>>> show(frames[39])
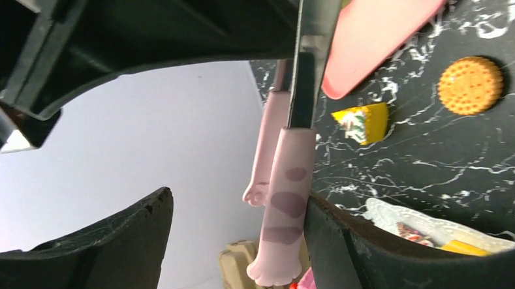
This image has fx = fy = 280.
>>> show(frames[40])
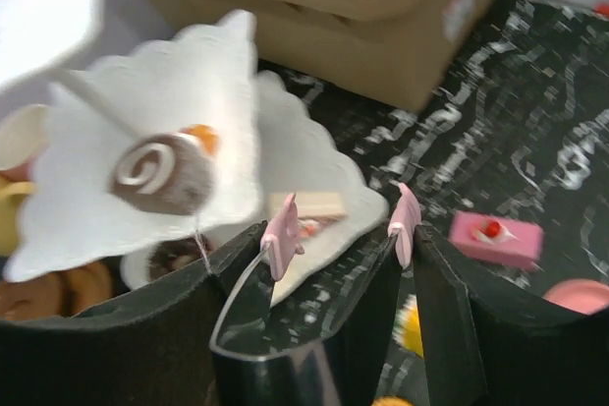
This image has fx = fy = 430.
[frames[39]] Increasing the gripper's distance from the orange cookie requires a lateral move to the left.
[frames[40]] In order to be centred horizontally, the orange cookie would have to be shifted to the right.
